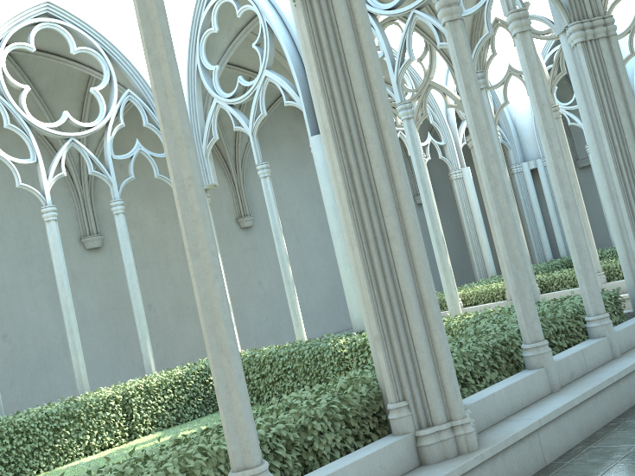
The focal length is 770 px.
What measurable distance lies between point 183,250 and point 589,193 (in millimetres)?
15335

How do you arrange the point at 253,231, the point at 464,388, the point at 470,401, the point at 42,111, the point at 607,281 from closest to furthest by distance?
the point at 470,401 < the point at 464,388 < the point at 607,281 < the point at 42,111 < the point at 253,231

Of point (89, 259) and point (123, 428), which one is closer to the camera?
point (123, 428)

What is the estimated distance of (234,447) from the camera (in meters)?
4.42

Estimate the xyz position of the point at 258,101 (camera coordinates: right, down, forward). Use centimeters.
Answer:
(-102, -238, 1330)

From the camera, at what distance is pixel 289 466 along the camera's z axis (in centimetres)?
509

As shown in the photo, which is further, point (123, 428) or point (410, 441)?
point (123, 428)

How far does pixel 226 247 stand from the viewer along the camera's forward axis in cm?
2067

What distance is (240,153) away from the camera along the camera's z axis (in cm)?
2126

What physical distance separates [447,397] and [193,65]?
34.4ft

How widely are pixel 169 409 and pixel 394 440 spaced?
26.7 feet

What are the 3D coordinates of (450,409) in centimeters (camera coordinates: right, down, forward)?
(94, 120, 542)

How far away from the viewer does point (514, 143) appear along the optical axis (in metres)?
23.8

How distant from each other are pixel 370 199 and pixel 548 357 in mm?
2431

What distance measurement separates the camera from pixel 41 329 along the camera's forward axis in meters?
16.8

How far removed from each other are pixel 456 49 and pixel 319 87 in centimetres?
197

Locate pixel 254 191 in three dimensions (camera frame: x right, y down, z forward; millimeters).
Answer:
(-1782, -1327, 21731)

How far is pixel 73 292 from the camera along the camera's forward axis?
17466 millimetres

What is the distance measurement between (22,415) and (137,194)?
344 inches

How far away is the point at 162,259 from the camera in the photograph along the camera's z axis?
19239 millimetres

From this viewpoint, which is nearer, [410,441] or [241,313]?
[410,441]

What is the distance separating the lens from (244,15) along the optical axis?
15.0 m

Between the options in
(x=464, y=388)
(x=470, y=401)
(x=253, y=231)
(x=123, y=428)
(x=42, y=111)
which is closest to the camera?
(x=470, y=401)
